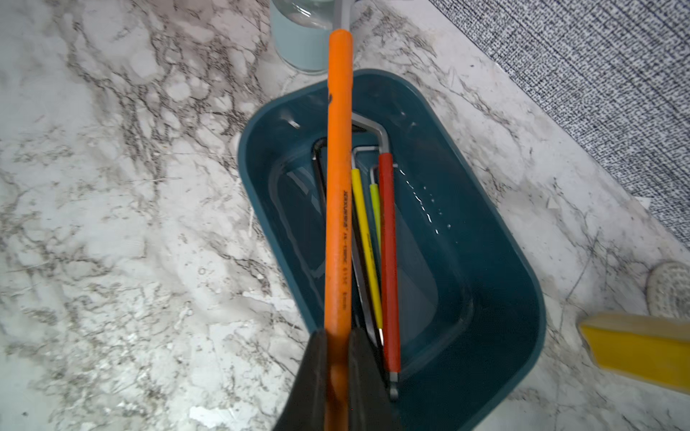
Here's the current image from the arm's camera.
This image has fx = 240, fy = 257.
What's the z-distance of the surface at x=238, y=324 from the camera, in metres?
0.200 m
Which one is more in the foreground, the orange hex key located at x=338, y=185 or the surface at x=545, y=193?
the orange hex key located at x=338, y=185
distance camera the surface at x=522, y=265
Measure in metres.
0.183 m
How far away does the surface at x=624, y=272 sit from the point where this was shot, in metres?
0.283 m
dist the orange hex key located at x=338, y=185 to the surface at x=234, y=68, in metres?
0.242 m
Work out how far the surface at x=234, y=68 is from the camera's viewpoint. Measure in metres.
0.263 m
Compare the depth of the surface at x=493, y=303 and the surface at x=498, y=135; which is closer to the camera?
the surface at x=493, y=303
